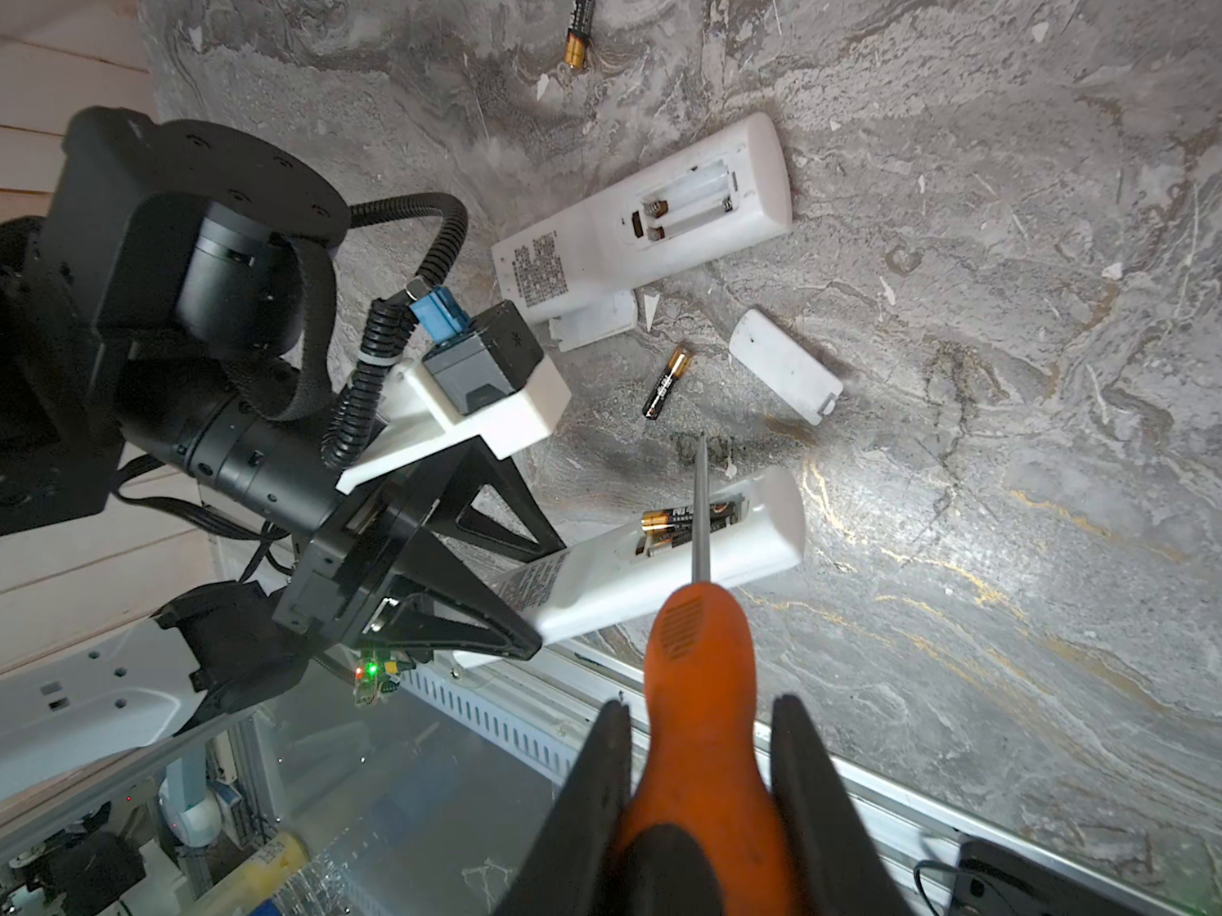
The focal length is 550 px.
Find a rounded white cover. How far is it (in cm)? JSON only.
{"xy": [784, 365], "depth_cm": 26.4}
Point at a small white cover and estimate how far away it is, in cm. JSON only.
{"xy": [596, 321], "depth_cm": 31.5}
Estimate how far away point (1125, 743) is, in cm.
23.5
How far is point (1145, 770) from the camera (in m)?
0.23
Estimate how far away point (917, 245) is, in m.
0.23
